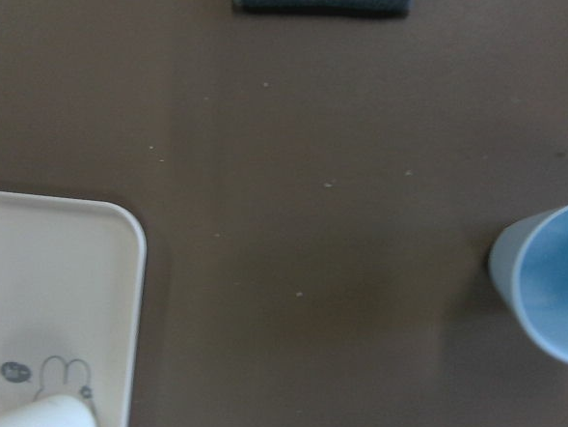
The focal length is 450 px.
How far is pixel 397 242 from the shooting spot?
0.978 feet

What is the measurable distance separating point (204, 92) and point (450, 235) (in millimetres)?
197

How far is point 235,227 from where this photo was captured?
0.318 m

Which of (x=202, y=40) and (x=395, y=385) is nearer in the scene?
(x=395, y=385)

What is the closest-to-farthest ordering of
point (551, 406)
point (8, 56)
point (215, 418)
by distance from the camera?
point (551, 406) < point (215, 418) < point (8, 56)

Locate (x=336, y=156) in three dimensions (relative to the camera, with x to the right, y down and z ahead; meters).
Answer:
(0.036, -0.039, 0.306)

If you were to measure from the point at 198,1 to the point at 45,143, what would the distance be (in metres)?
0.160

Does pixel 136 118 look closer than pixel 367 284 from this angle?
No

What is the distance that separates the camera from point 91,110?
33.9cm

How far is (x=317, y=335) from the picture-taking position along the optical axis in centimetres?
30.7

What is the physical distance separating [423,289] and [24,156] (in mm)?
316

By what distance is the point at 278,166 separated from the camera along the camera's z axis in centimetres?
31.3

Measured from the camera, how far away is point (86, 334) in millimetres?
337

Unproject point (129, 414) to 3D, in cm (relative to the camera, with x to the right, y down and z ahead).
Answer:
(-11.5, 15.0, 33.2)

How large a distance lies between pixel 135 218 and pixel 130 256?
0.028 metres

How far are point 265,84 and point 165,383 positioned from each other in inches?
8.98

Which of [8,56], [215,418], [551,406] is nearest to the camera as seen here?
[551,406]

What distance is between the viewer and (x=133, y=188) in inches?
13.08

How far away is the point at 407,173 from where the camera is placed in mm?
297

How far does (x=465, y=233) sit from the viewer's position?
0.954 feet

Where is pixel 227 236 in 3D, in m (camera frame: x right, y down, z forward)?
(-0.041, 0.016, 0.319)

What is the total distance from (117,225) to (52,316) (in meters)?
0.090

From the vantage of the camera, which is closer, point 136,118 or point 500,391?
point 500,391
